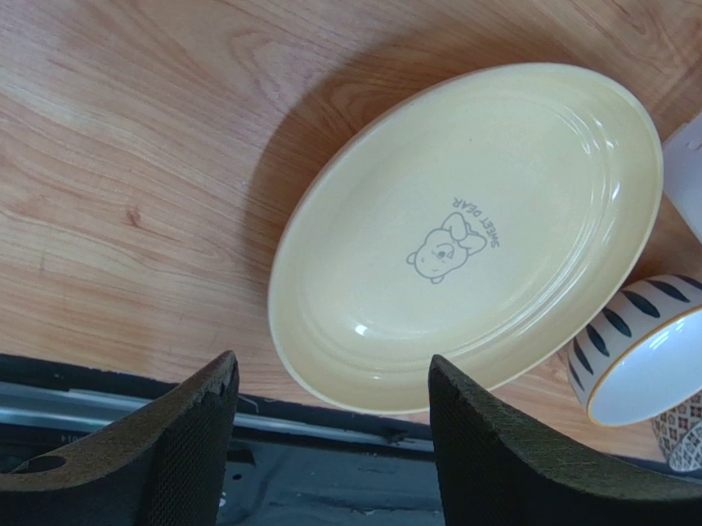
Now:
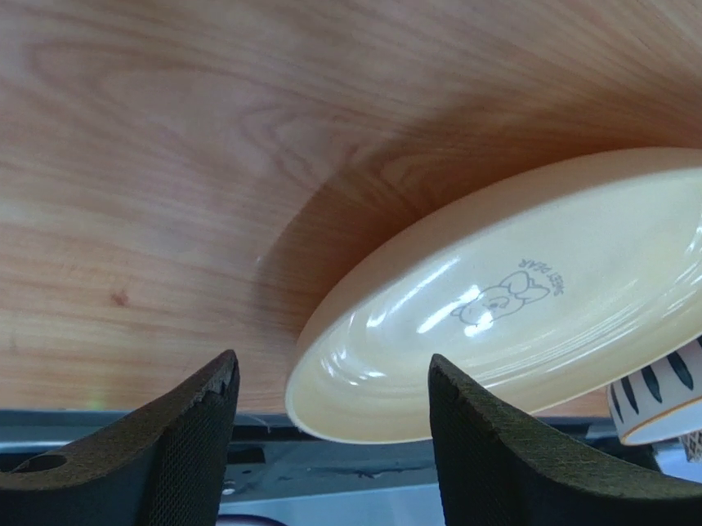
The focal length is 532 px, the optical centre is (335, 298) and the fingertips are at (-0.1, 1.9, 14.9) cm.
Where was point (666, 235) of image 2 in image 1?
[566, 178]
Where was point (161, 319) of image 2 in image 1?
[165, 247]
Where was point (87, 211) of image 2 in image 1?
[118, 118]
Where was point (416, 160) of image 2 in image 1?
[356, 89]
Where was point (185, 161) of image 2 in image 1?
[190, 75]
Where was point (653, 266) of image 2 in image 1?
[566, 214]
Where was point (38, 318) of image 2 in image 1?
[66, 234]
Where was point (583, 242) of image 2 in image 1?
[500, 182]
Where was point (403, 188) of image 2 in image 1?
[349, 116]
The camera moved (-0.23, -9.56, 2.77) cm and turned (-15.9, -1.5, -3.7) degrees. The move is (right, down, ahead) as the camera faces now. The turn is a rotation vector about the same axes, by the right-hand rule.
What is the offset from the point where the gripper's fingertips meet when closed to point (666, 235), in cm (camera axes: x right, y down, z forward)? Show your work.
Match in image 1: (566, 178)
Lens distortion: small
Without the rotation = (566, 178) rotated by (15.9, 1.5, 3.7) degrees = (622, 24)
Disparity in y = 24 - 235 = -211 px
Pixels from centre = 24 - 298 = -274 px
Depth = (focal length × move down - pixels from centre × move ahead) / disparity = (532 × (-9.56) - (-274) × 2.77) / (-211) = (-5085.92 - (-758.98)) / (-211) = -4326.94 / (-211) = 20.5 cm
Right of the camera = (x - centre x) × depth / focal length = (666 - 335) × 20.5 / 532 = 12.8 cm
Down from the camera = (y - centre y) × depth / focal length = (235 - 298) × 20.5 / 532 = -2.4 cm
From the fingertips = (right, down, depth) - fingertips = (12.8, -2.4, 20.5) - (-0.1, 1.9, 14.9) = (12.9, -4.3, 5.6) cm
Between the fingers? no
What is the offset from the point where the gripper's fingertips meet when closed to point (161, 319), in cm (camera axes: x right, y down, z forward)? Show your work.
Match in image 1: (165, 247)
Lens distortion: small
Without the rotation = (165, 247) rotated by (15.9, 1.5, 3.7) degrees = (178, 79)
Disparity in y = 79 - 319 = -240 px
Pixels from centre = 79 - 298 = -219 px
Depth = (focal length × move down - pixels from centre × move ahead) / disparity = (532 × (-9.56) - (-219) × 2.77) / (-240) = (-5085.92 - (-606.63)) / (-240) = -4479.29 / (-240) = 18.7 cm
Right of the camera = (x - centre x) × depth / focal length = (161 - 335) × 18.7 / 532 = -6.1 cm
Down from the camera = (y - centre y) × depth / focal length = (319 - 298) × 18.7 / 532 = 0.7 cm
From the fingertips = (right, down, depth) - fingertips = (-6.1, 0.7, 18.7) - (-0.1, 1.9, 14.9) = (-6.0, -1.2, 3.8) cm
Between the fingers? no
